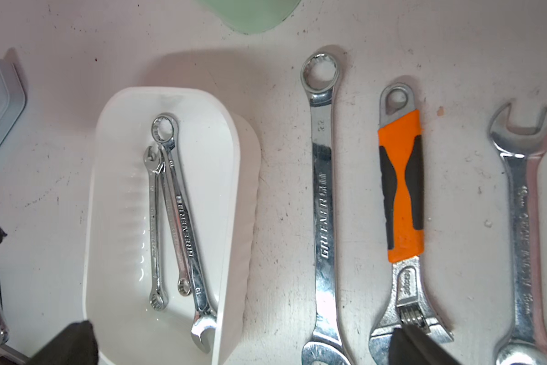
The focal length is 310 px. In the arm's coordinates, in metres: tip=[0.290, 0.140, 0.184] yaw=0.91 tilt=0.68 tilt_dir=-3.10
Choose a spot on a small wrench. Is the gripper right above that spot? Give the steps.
Small wrench: pixel (158, 298)
Spot straight below the gripper: (352, 241)
Offset right in the image ≈ -0.209 m
Offset up in the image ≈ -0.079 m
Image right, in the arm's axes = (cos(yaw), sin(yaw)) = (cos(0.91), sin(0.91)) = (0.614, 0.790)
Image up, in the arm's axes = (-sin(yaw), cos(yaw)) = (-0.790, 0.614)
Move = offset right × image right + offset up × image up = -0.209 × (0.614, 0.790) + (-0.079) × (-0.790, 0.614) = (-0.066, -0.214) m
Goal = tip + move = (0.290, 0.140) + (-0.066, -0.214) = (0.224, -0.074) m
Length of the move = √((-0.066)² + (-0.214)²) = 0.224 m
Lined up (within 0.02 m)? 0.224 ≥ 0.02, so no
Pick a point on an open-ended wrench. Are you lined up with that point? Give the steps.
Open-ended wrench: pixel (325, 349)
Spot straight below the gripper: (352, 241)
Offset right in the image ≈ -0.021 m
Offset up in the image ≈ -0.084 m
Image right, in the arm's axes = (cos(yaw), sin(yaw)) = (cos(0.91), sin(0.91)) = (0.614, 0.790)
Image up, in the arm's axes = (-sin(yaw), cos(yaw)) = (-0.790, 0.614)
Move = offset right × image right + offset up × image up = -0.021 × (0.614, 0.790) + (-0.084) × (-0.790, 0.614) = (0.053, -0.068) m
Goal = tip + move = (0.290, 0.140) + (0.053, -0.068) = (0.343, 0.072) m
Length of the move = √(0.053² + (-0.068)²) = 0.086 m
Lined up (within 0.02 m)? 0.086 ≥ 0.02, so no
